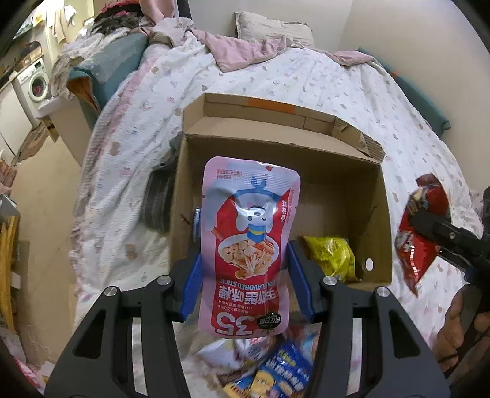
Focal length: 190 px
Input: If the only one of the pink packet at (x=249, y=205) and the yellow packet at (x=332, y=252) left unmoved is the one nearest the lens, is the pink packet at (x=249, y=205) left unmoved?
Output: yes
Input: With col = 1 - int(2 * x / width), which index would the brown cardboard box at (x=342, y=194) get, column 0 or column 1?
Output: column 0
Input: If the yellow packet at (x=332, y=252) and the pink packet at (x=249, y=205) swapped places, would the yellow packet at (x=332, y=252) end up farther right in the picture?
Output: no
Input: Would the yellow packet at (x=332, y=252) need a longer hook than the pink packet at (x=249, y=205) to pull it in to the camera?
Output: yes
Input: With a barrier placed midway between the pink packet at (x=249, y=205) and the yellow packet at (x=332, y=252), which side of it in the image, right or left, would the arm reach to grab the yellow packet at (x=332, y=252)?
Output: right
